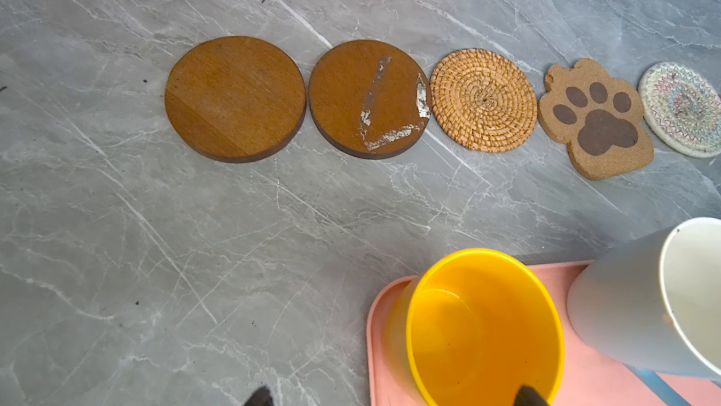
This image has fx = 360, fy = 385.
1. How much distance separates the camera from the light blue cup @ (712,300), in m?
approx. 0.24m
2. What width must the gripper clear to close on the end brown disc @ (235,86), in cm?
approx. 11cm
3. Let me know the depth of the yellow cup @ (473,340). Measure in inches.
approx. 10in
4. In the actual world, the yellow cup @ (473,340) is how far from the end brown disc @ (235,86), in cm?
approx. 27cm
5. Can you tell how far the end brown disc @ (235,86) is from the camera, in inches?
approx. 12in
